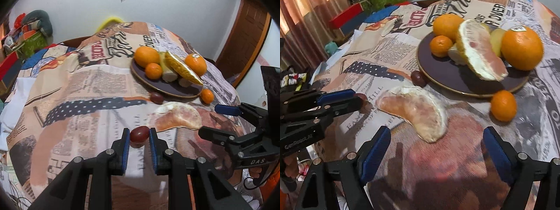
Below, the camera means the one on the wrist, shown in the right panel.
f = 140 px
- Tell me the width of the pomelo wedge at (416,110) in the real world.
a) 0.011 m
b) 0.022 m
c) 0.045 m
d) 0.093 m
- c)
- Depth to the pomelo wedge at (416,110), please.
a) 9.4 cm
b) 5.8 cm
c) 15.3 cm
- c)
